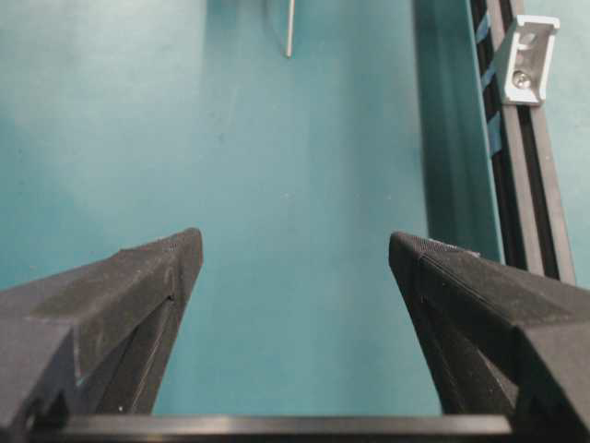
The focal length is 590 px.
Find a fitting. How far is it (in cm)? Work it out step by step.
Position in the image: (525, 57)
Edge pixels: (494, 54), (549, 64)
Size in the image = √((549 - 494)² + (64 - 54)²) = 56 px
Real size ≈ 2.5 cm
Distance from the camera = focal length × real size / size in the image = 590 × 2.5 / 56 = 26.3 cm
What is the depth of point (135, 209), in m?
0.269
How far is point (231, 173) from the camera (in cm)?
28.1
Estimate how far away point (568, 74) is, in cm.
32.2
